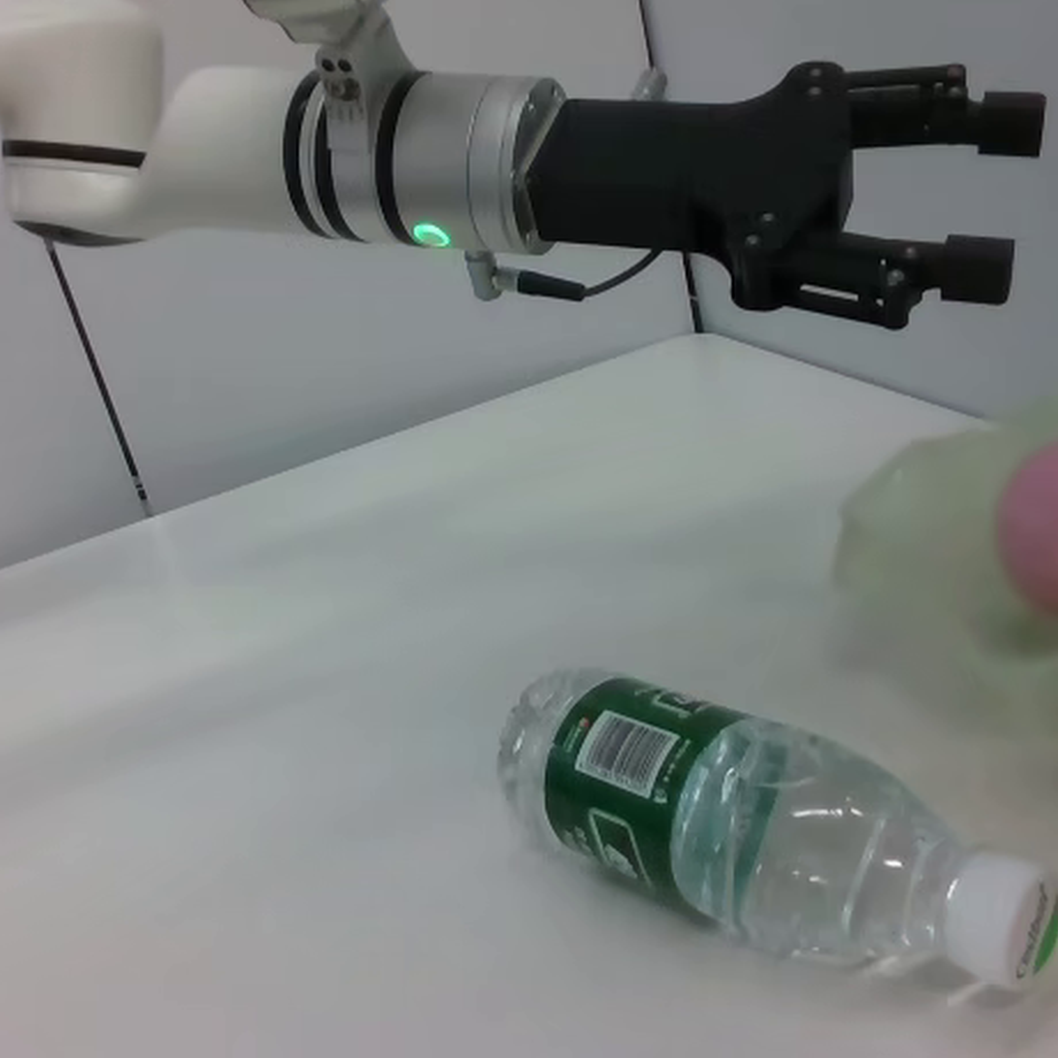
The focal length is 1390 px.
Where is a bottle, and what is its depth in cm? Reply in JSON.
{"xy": [760, 840], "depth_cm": 39.3}
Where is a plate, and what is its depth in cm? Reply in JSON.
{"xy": [932, 530], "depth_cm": 56.5}
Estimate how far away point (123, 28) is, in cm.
50.1
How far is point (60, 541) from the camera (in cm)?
91.6
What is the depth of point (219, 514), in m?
0.875
